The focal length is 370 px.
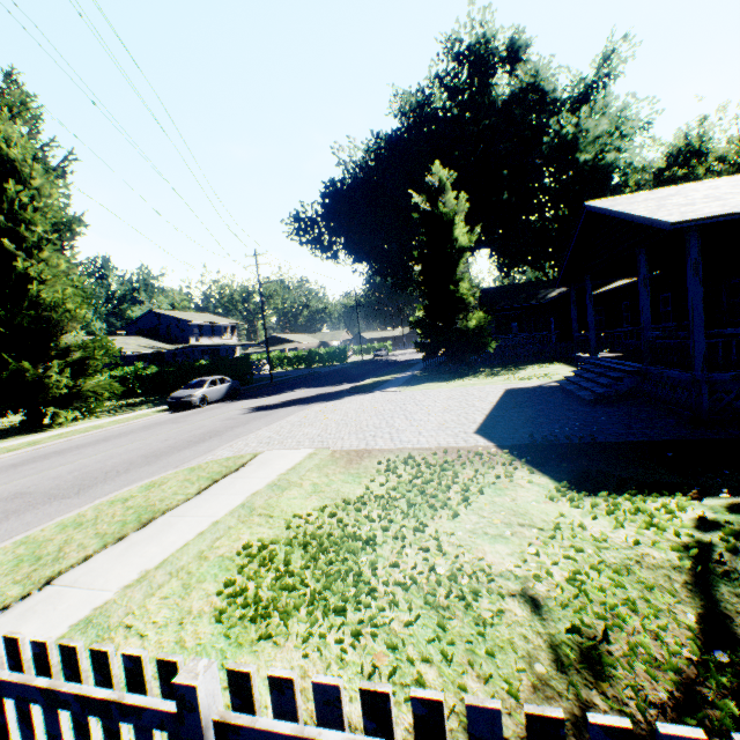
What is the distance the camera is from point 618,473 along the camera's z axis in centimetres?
622

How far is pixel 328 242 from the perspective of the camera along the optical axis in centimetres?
4962

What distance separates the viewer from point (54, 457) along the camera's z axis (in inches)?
480

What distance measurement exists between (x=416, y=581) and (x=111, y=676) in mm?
2989

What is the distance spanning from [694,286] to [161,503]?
12.0 m

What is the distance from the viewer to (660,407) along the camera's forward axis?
402 inches

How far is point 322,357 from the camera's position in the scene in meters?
60.6

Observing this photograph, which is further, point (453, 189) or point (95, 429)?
point (453, 189)

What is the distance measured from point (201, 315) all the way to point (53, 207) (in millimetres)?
37087

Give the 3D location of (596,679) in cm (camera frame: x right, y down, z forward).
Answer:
(192, 263, 315)

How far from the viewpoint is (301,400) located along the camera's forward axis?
64.4 feet

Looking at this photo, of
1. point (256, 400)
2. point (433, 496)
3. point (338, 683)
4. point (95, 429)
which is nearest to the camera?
point (338, 683)

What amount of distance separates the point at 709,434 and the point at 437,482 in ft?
19.5

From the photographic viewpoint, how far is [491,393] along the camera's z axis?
50.8 ft

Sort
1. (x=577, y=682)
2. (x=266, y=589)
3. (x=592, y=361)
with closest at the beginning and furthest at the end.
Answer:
(x=577, y=682)
(x=266, y=589)
(x=592, y=361)

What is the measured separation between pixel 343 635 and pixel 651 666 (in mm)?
2757

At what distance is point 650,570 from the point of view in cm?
405

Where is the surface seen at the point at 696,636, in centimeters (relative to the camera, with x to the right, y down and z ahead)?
(306, 250, 346)

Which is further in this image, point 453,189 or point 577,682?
point 453,189

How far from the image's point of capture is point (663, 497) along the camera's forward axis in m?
5.24

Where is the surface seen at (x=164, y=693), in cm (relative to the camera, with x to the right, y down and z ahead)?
(-92, 144, 165)

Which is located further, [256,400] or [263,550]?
[256,400]

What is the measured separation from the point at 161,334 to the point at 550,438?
5189 centimetres
